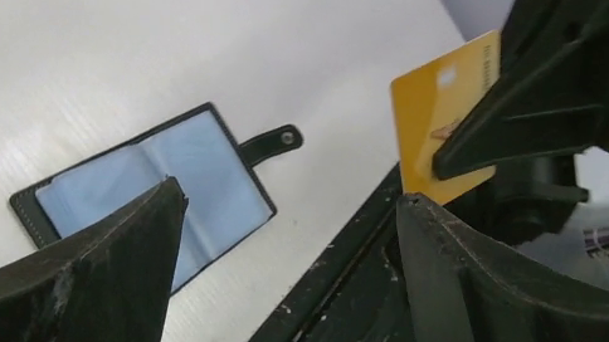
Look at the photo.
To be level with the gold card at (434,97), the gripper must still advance sixty-one millimetres.
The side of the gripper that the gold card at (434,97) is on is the right.
